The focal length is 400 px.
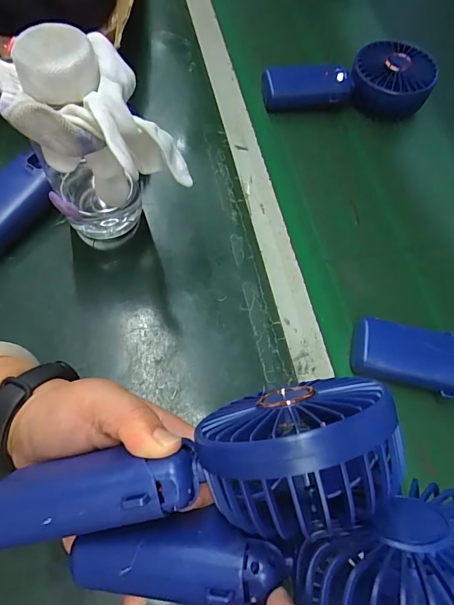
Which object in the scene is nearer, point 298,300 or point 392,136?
point 298,300

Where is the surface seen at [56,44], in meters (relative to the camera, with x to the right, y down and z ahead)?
(-0.094, -0.142, 0.218)

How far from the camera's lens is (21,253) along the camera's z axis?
32.4 cm

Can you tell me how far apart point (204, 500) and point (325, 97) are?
16.38 inches

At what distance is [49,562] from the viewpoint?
0.786 feet

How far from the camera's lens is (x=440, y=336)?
307 mm

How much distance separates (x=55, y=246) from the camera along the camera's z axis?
33.1 cm

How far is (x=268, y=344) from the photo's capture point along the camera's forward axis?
0.31 meters

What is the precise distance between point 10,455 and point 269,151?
16.27 inches

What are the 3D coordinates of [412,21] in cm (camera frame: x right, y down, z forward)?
(40.1, -60.8, 85.7)

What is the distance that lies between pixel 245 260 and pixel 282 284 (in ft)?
0.13

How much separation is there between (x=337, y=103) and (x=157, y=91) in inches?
7.74

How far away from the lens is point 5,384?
0.22m

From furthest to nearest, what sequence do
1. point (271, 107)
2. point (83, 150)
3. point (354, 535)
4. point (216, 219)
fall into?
point (271, 107), point (216, 219), point (83, 150), point (354, 535)

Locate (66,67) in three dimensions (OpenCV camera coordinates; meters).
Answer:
(-0.085, -0.124, 0.209)

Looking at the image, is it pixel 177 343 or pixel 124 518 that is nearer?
pixel 124 518

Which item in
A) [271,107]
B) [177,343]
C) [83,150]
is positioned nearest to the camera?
[83,150]

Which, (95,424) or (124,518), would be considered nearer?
(124,518)

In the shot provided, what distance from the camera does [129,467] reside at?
0.17 meters

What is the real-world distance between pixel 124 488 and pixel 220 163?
300mm

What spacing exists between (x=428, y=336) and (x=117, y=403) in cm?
24.0

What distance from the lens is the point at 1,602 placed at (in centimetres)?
23.1

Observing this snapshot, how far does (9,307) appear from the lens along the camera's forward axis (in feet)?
1.01
